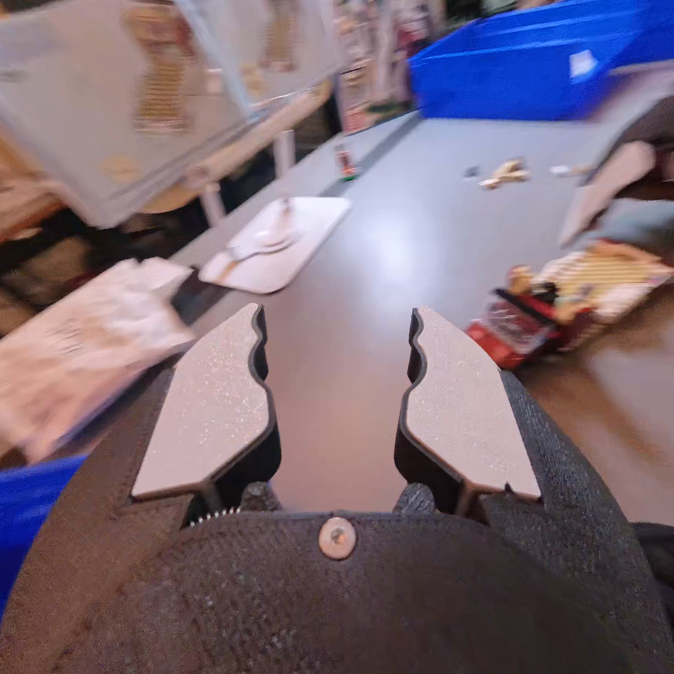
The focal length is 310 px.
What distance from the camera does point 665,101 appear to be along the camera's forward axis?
23.9 cm

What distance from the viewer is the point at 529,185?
404 millimetres

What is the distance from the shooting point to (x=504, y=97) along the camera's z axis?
0.504 metres

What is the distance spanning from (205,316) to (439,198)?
372 mm

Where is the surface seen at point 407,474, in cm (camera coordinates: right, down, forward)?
(1.7, 3.4, 7.7)

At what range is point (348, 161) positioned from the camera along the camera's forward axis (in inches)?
22.55

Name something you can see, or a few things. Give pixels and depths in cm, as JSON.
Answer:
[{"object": "white tray", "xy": [321, 215], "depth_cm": 49.5}, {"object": "printed sheets", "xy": [92, 92], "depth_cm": 24.7}]

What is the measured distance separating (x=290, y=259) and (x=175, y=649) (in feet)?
1.425

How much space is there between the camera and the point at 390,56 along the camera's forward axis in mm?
593

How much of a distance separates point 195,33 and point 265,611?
419mm

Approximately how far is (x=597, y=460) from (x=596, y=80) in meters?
0.616

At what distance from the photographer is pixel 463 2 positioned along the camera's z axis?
2639 millimetres

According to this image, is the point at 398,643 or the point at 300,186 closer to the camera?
the point at 398,643

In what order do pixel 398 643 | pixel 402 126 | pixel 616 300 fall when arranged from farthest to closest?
1. pixel 402 126
2. pixel 616 300
3. pixel 398 643

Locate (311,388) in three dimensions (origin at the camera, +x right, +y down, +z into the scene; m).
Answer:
(-0.025, 0.051, 0.305)

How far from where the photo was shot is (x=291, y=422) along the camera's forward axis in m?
0.288

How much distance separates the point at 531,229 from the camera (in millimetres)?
355

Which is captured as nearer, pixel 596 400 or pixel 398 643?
pixel 398 643
